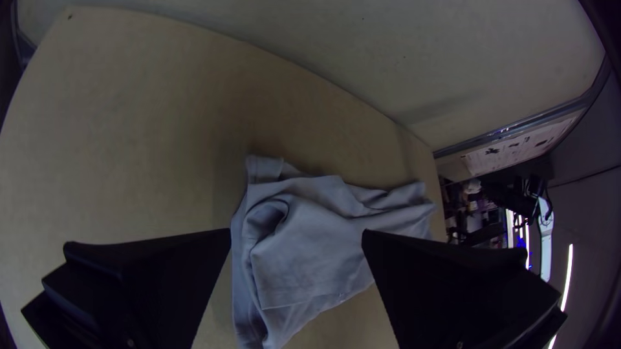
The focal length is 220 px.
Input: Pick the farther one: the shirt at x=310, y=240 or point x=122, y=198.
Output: The shirt at x=310, y=240.
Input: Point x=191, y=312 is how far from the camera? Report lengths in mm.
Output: About 64 millimetres.
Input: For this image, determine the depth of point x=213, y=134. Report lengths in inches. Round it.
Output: About 9 inches.
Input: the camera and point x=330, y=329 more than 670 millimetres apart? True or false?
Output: False.
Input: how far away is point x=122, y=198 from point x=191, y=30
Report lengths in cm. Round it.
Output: About 24 centimetres.
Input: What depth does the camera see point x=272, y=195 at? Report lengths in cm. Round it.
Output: About 25 centimetres.
